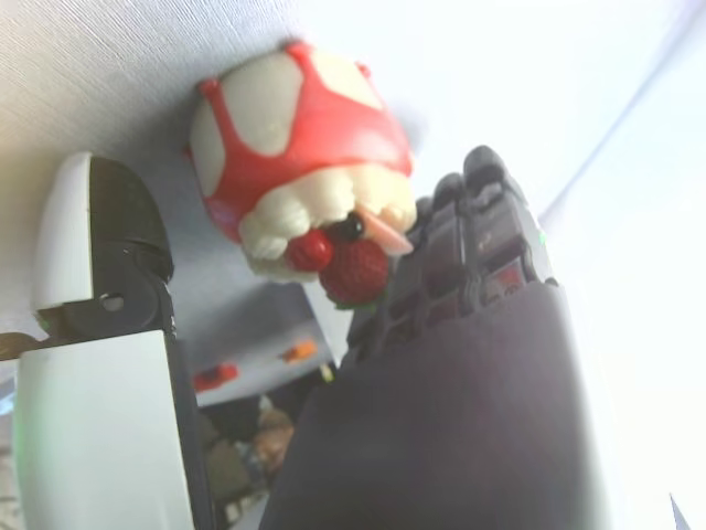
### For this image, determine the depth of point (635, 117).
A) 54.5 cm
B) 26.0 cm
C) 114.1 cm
B

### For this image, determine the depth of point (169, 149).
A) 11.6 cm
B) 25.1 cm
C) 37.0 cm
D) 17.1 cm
A

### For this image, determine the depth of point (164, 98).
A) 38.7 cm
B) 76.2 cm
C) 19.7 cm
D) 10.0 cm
D

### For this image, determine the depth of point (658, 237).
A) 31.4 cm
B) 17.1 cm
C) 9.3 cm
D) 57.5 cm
A

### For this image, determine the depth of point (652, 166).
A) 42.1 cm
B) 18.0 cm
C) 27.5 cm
C

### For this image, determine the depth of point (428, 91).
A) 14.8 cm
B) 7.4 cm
A

